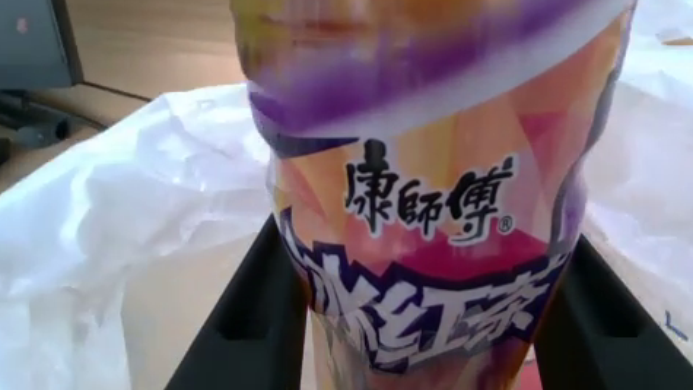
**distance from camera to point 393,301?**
77 millimetres

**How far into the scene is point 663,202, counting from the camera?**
178 millimetres

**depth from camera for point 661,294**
205 millimetres

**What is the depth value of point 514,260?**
74 millimetres

